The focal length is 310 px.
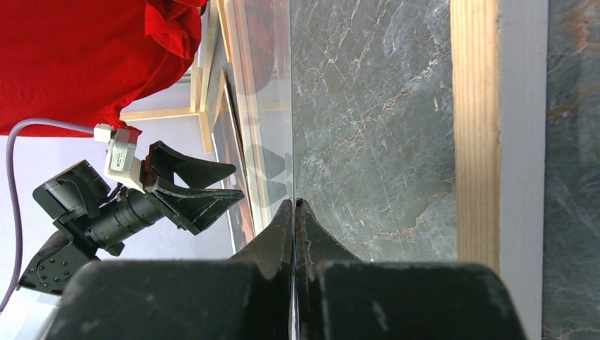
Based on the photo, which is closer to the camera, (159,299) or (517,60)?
(159,299)

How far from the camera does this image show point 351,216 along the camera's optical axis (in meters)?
0.207

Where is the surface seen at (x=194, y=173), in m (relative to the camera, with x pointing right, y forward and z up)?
(-0.158, 0.467, -0.004)

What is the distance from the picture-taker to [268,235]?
0.315ft

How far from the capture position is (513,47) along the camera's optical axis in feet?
0.280

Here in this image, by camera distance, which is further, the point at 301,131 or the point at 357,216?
the point at 301,131

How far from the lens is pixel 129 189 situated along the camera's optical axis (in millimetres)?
414

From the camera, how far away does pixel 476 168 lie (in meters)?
0.095

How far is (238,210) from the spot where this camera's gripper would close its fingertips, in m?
0.496

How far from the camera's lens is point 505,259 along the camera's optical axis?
0.311 feet

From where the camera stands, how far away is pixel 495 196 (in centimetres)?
9.1

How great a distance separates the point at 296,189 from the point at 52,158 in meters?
0.828

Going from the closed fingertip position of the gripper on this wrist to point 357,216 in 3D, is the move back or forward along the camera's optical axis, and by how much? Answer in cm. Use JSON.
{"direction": "forward", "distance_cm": 5.0}

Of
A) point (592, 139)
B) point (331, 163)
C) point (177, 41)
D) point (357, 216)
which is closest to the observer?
point (592, 139)

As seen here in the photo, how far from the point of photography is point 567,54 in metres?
0.083

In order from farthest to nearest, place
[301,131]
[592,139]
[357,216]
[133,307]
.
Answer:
[301,131] > [357,216] > [592,139] > [133,307]

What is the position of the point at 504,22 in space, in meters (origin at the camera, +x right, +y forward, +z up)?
(0.058, 0.086, 0.042)

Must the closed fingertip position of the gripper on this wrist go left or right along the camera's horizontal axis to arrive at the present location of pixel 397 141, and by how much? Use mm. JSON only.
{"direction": "right", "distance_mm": 51}

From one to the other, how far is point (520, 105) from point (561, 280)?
0.181 ft

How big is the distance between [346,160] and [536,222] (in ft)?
0.383

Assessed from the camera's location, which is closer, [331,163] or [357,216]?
[357,216]

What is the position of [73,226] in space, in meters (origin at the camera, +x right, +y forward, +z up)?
(-0.294, 0.396, -0.072)

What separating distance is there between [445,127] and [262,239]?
0.086 meters

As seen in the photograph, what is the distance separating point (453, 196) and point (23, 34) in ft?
1.937

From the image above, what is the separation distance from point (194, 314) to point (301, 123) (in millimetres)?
237

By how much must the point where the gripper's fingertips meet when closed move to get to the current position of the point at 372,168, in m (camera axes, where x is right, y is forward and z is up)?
(0.044, 0.026, 0.018)

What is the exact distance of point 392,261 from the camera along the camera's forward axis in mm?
170
